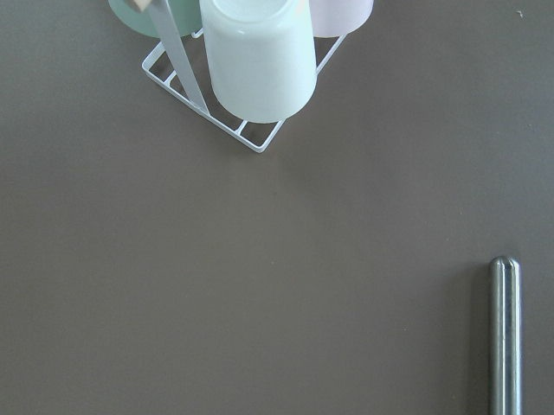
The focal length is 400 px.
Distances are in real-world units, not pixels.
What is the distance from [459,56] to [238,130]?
22.1cm

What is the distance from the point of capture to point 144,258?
1.147 feet

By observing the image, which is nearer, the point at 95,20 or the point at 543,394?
the point at 543,394

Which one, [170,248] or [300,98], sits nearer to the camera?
[300,98]

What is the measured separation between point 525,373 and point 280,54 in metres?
0.332

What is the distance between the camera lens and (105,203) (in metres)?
0.355

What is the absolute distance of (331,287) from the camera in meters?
0.349

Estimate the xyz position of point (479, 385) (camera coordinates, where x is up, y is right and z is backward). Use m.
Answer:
(-0.149, 0.172, -0.340)

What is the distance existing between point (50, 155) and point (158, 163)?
97 mm

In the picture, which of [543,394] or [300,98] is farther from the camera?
[543,394]

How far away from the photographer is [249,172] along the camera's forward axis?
36.2cm

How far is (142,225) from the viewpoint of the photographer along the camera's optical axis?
0.353 metres

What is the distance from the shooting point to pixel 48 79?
37.0 centimetres

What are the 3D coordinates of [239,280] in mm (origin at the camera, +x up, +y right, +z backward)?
(-61, -33, -348)

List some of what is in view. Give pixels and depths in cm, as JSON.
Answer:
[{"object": "steel muddler", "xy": [505, 333], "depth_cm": 33.1}]

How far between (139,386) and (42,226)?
0.162 metres

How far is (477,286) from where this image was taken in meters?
0.352

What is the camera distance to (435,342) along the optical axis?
1.130 ft
